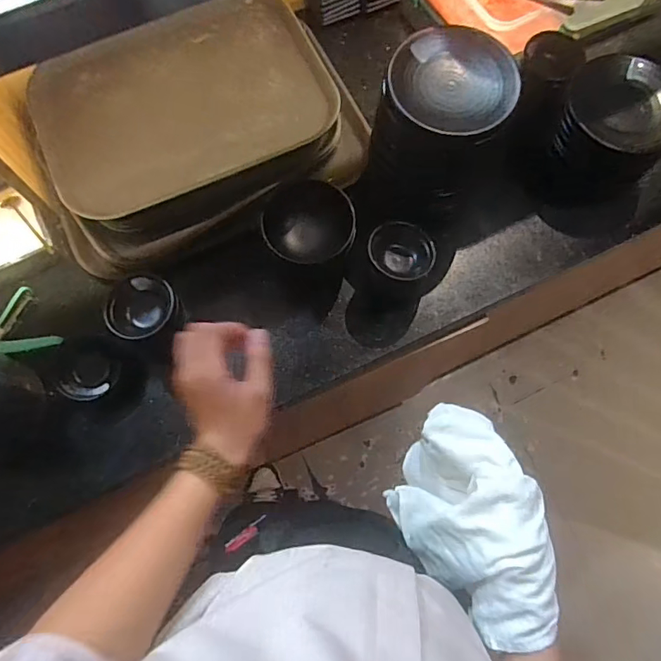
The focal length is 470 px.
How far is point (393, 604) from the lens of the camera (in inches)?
13.78

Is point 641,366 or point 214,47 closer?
point 214,47

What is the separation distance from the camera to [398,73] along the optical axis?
509mm

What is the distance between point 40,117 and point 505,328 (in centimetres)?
123.7

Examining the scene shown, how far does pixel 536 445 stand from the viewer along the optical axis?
1462 mm

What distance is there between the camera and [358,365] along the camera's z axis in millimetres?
619

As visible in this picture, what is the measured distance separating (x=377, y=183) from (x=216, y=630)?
520mm

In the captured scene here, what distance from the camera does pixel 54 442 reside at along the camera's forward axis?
1.899ft

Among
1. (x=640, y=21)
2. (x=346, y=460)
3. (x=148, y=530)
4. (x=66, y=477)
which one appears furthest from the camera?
(x=346, y=460)

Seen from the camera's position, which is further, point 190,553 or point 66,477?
point 66,477

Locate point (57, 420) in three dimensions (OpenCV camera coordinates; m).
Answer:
(-0.332, 0.109, 0.573)

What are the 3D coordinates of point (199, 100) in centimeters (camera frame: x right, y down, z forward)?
(-18.6, -32.6, 66.6)

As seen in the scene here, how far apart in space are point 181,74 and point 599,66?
566mm

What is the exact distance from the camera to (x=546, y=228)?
0.67 metres

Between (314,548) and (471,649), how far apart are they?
142 mm

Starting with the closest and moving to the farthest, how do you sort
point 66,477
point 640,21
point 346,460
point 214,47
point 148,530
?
point 148,530
point 66,477
point 214,47
point 640,21
point 346,460

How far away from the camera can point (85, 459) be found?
600mm

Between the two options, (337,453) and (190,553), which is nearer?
(190,553)

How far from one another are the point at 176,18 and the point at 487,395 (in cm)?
123.8

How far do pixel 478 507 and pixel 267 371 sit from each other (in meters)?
0.23

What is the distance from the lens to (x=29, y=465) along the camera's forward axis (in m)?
0.57

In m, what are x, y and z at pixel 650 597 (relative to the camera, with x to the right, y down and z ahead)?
(0.993, 0.828, 1.461)

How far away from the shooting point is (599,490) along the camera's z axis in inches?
62.02
